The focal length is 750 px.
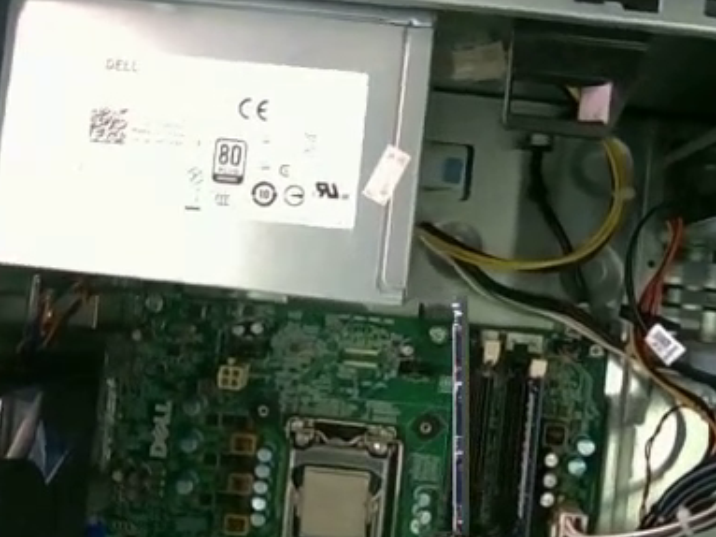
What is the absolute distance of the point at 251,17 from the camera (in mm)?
204

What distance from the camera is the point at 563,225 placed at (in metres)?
0.344

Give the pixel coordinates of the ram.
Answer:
(468, 435)

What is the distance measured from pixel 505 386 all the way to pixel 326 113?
17.3 centimetres

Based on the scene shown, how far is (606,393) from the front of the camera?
33.7cm

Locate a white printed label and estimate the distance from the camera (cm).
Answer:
(182, 145), 20.5 cm

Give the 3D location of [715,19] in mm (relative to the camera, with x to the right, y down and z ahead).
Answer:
(93, -65, 185)

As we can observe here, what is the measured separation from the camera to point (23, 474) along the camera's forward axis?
0.833 feet

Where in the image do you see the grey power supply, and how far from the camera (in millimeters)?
(107, 257), 207 millimeters

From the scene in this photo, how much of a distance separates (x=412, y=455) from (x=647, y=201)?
0.160 meters

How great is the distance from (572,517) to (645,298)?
9.8 centimetres

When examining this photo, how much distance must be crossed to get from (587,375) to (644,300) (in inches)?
1.90

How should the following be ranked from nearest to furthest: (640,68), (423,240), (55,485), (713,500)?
(640,68), (713,500), (55,485), (423,240)

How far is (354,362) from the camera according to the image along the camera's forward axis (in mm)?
341

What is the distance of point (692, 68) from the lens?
231 millimetres

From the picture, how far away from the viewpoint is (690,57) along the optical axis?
8.51 inches

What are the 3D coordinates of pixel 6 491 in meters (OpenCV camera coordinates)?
(-0.112, 0.071, 0.245)

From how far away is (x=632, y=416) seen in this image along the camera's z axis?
33.5 cm

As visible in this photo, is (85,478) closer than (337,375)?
Yes

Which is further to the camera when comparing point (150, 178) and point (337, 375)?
point (337, 375)
